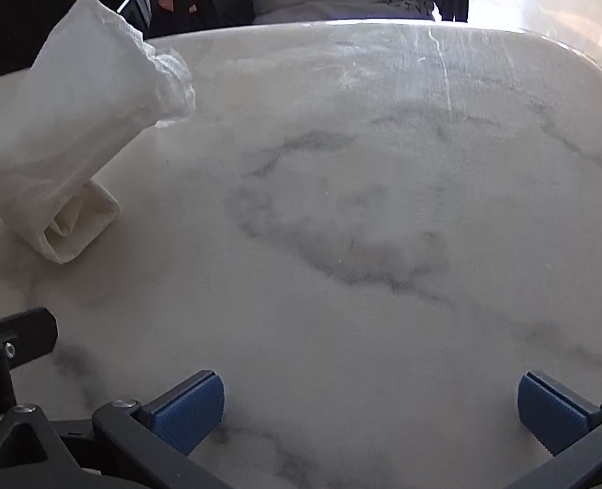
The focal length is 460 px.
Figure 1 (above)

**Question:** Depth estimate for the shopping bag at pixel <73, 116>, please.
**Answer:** 18.5 cm.

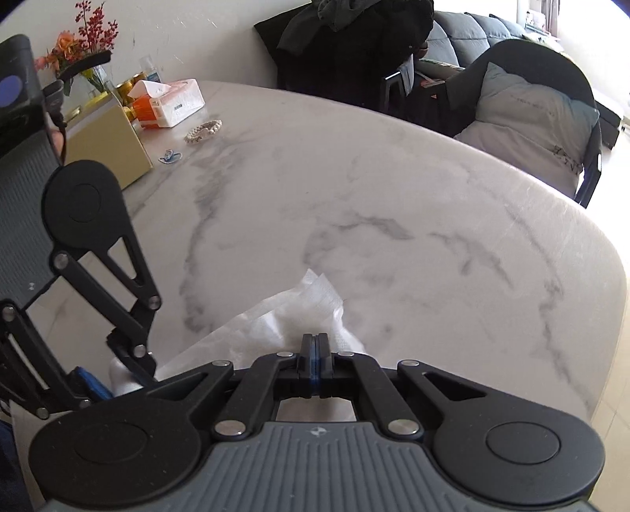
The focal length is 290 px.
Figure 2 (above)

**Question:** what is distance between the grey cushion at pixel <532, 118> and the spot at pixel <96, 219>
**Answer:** Best guess: 94.8 cm.

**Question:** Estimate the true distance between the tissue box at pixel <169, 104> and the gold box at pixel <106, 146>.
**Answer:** It comes to 20.3 cm.

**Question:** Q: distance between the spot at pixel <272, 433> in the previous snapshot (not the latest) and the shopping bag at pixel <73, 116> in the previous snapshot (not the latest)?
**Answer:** About 15.9 cm apart.

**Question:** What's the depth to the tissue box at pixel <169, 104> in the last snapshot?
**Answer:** The camera is 43.3 cm from the tissue box at pixel <169, 104> in the last snapshot.

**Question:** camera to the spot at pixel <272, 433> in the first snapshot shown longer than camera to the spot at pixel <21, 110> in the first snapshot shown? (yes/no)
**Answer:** No.

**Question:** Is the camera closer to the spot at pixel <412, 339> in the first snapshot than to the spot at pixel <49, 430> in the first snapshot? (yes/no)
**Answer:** No.

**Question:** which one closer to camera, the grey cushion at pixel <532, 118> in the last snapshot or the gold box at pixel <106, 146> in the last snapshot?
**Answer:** Pretty sure it's the gold box.

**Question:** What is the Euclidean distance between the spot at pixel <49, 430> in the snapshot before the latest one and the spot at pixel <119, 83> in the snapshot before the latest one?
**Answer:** My estimate is 15.9 cm.

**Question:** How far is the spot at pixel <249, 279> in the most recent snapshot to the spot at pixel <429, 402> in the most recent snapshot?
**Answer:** 17.4 cm

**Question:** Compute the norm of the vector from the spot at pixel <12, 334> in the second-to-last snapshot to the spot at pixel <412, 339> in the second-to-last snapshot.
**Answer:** Roughly 14.2 cm in a straight line.

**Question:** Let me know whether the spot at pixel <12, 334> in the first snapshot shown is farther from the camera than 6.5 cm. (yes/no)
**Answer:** Yes.

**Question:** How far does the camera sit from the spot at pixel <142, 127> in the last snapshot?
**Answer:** The spot at pixel <142, 127> in the last snapshot sits about 51.5 cm away.

